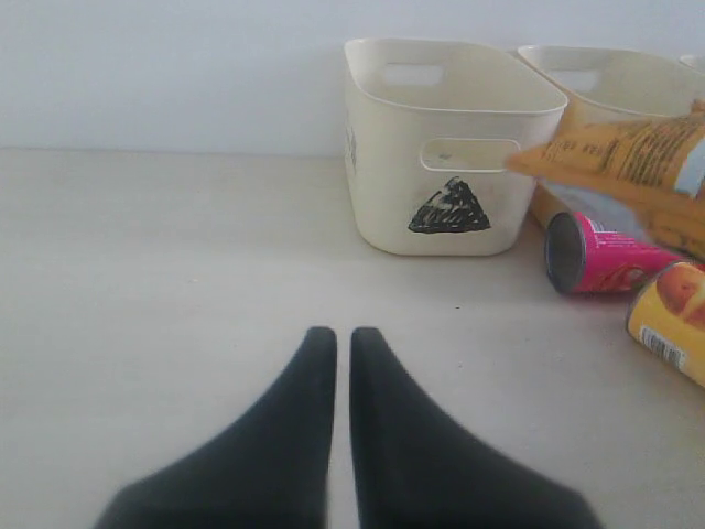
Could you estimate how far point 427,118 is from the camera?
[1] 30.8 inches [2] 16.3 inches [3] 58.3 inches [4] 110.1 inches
2
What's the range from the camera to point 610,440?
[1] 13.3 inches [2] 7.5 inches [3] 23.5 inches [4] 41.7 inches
1
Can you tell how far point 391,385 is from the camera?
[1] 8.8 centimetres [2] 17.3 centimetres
1
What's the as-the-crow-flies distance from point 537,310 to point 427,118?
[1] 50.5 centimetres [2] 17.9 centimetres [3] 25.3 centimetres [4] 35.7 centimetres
2
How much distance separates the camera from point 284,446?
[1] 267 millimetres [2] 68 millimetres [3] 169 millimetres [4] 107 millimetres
2
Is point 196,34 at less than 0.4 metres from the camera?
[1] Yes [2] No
2
